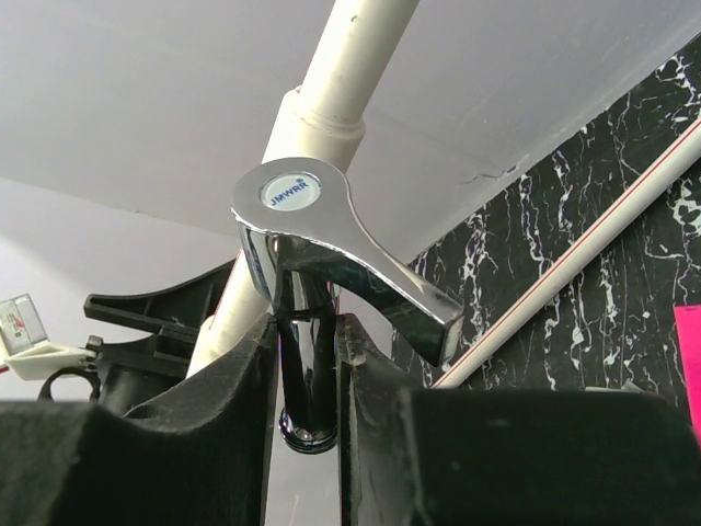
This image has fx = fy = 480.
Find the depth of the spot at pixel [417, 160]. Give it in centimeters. About 70.4 cm
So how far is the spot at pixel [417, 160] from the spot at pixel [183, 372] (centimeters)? About 49.6 cm
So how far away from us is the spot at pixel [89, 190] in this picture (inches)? About 32.1 in
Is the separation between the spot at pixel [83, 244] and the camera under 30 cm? No
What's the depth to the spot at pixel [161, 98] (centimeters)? About 62.8 cm
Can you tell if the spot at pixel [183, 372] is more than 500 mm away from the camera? No
